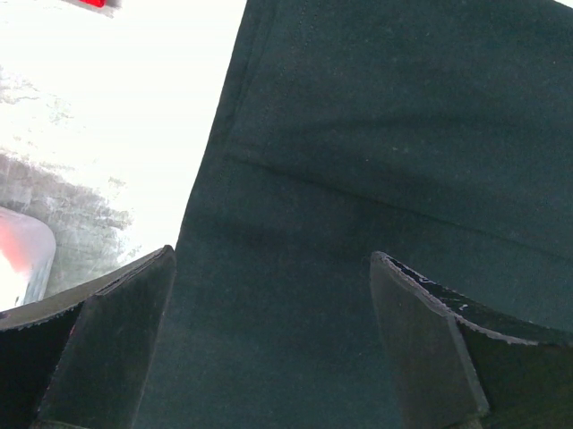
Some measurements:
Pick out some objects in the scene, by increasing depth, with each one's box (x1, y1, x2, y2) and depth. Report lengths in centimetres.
1. white translucent plastic object: [0, 207, 56, 311]; 18.2 cm
2. dark green cloth: [136, 0, 573, 429]; 21.9 cm

